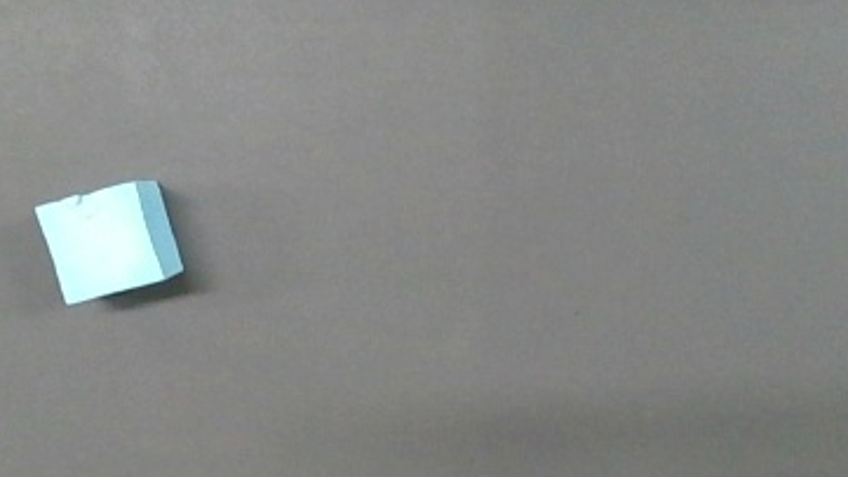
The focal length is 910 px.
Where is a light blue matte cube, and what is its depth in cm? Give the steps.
Position in the image: (109, 240)
Endpoints: (96, 192), (123, 289)
Size in the image = √((123 - 96)² + (289 - 192)²) = 101 px
Actual size ≈ 5.7 cm
Distance from the camera = focal length · actual size / size in the image = 910 · 5.7 / 101 = 51.4 cm
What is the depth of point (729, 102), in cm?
55.9
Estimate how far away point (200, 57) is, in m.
0.556
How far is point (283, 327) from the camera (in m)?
0.589
